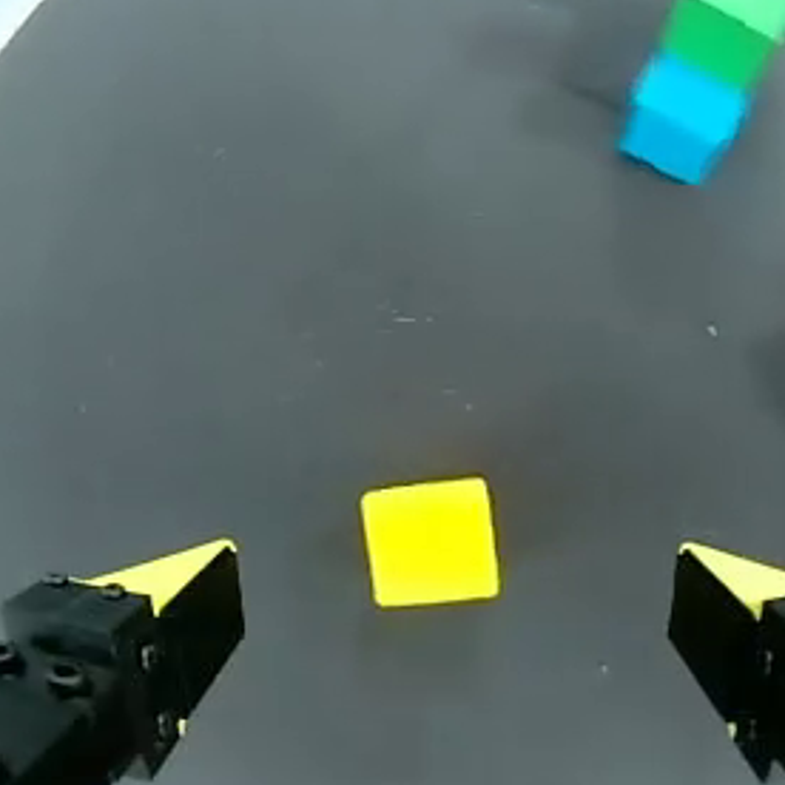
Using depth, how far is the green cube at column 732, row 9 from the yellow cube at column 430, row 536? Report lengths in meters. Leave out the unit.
0.166
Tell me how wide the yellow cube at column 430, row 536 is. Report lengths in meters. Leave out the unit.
0.033
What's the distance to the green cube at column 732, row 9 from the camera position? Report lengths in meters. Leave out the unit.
0.139
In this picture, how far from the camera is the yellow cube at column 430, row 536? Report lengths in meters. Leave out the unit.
0.145
